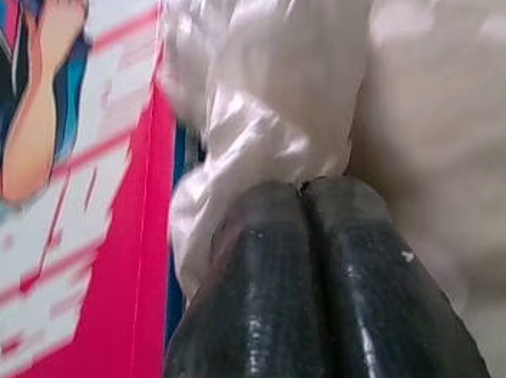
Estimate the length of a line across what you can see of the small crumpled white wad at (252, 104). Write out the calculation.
Actual span ≈ 4.0 cm
Edge pixels: (169, 99), (355, 112)
Span in pixels = sqrt((355 - 169)^2 + (112 - 99)^2) = 186 px
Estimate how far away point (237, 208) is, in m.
0.103
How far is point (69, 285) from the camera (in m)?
0.117
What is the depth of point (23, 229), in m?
0.125
